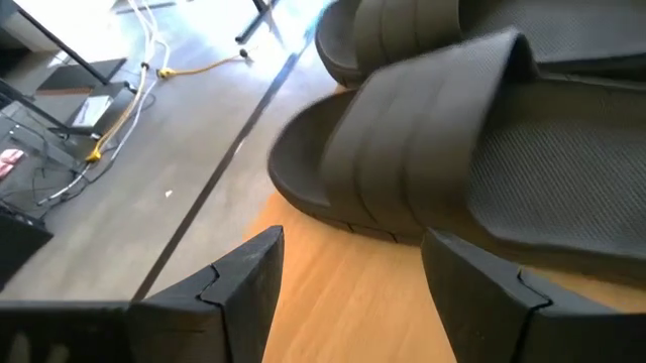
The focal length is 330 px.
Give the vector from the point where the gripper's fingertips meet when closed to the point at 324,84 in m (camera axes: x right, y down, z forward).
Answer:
(-0.018, -0.594, 1.756)

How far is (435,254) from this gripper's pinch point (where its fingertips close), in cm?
2.6

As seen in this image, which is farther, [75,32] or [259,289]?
[75,32]

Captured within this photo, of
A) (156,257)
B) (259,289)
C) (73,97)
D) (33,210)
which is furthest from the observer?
(73,97)

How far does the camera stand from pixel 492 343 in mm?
69

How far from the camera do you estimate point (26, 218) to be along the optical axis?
2.061 m

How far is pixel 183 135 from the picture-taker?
2096 millimetres

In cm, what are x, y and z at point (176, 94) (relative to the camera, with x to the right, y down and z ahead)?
(-110.3, -66.7, 239.4)

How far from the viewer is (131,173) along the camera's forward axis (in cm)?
208.9

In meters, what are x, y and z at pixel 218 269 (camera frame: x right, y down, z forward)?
(-0.024, 0.019, 0.072)

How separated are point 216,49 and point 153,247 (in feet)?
5.258

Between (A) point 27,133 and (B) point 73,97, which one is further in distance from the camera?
(B) point 73,97

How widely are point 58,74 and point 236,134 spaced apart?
8.319ft

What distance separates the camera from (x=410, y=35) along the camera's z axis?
18.7 centimetres

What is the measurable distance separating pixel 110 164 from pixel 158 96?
0.627 metres

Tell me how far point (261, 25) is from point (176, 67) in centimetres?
78.2

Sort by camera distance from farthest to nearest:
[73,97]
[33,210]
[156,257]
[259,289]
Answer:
[73,97] → [33,210] → [156,257] → [259,289]

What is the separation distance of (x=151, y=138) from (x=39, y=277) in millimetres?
1044

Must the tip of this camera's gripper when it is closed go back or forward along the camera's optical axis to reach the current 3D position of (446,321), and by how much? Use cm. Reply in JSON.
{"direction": "back", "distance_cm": 2.1}

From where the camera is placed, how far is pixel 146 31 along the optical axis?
10.437ft

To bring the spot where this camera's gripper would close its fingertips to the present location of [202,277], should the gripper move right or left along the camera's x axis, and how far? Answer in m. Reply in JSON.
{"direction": "left", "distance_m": 0.036}

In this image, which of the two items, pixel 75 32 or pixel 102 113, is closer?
pixel 102 113

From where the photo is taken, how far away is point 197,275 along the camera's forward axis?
0.069m

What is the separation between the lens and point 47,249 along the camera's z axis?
2.020 metres

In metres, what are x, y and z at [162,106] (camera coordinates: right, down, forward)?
(-1.202, -0.575, 2.382)

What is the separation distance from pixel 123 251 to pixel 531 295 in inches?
81.14

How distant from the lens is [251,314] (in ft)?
0.239
